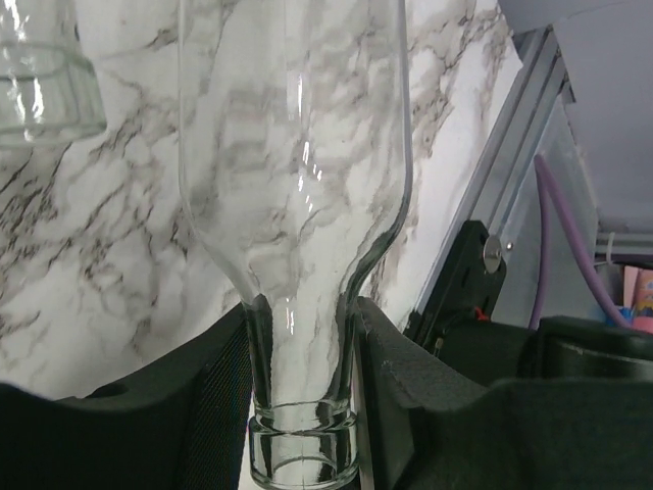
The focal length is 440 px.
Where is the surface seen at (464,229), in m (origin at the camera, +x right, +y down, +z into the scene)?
(0.101, -0.011, 0.322)

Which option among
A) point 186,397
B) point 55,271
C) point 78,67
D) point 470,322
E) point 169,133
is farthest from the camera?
point 470,322

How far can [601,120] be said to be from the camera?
1.475ft

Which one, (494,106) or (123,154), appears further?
(494,106)

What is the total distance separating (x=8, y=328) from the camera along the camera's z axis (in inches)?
5.32

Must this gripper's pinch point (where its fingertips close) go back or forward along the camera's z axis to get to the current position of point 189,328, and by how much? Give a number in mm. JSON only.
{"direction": "forward", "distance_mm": 29}

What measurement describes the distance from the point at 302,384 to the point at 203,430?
3.8 centimetres

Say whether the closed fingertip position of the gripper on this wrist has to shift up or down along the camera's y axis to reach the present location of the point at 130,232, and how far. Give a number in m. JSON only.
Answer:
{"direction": "up", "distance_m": 0.025}

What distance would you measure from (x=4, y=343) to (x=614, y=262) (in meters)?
0.613

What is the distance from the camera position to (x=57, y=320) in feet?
0.474

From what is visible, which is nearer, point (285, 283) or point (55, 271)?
point (285, 283)

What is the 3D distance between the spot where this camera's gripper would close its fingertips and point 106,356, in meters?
0.074

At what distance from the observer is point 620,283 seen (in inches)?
23.82

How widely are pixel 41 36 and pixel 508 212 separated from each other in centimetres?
35.3

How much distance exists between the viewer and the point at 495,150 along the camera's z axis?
0.354 m

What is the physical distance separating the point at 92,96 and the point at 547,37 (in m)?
0.433

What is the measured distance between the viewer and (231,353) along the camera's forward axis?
99 mm

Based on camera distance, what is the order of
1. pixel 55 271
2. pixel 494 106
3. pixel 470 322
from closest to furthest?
pixel 55 271, pixel 470 322, pixel 494 106

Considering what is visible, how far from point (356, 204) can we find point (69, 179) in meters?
0.095

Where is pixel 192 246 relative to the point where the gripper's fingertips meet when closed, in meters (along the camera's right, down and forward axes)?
(-0.046, -0.020, 0.028)

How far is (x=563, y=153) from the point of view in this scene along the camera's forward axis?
451 millimetres

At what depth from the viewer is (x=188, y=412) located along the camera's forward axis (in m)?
0.069

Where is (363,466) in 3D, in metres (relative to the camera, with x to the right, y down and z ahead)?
(0.009, 0.056, 0.111)

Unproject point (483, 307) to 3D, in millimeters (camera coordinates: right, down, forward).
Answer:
(120, 48, 337)

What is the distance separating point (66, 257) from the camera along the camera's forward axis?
0.145 metres

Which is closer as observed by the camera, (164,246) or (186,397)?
(186,397)

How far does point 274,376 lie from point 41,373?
0.085 m
